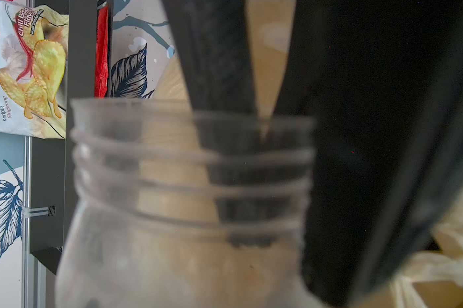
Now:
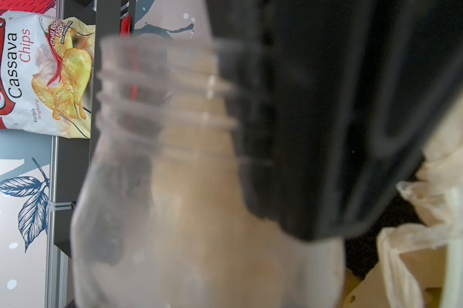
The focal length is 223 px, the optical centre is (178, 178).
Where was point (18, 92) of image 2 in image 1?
out of view
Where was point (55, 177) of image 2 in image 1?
[29, 180]
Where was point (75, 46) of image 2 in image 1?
[47, 37]
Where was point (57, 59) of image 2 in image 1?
[26, 51]
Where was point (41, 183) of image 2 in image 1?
[14, 187]
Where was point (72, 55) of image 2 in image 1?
[44, 47]
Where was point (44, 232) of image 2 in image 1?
[19, 239]
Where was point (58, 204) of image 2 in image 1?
[33, 209]
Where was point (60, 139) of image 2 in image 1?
[33, 139]
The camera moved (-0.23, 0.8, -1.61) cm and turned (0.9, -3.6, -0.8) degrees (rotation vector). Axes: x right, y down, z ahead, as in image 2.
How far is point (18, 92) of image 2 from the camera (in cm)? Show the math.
Match in image 1: out of view, so can't triangulate
Depth ≈ 33.6 cm
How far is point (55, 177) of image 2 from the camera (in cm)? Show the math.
Match in image 1: (29, 180)
Lens distortion: small
With the camera's turn undone = (29, 180) rotated by (-0.9, 3.6, 0.8) degrees = (48, 181)
Disparity in x = 48 - 55 = -7 px, too small to triangulate
Depth ≈ 38.6 cm
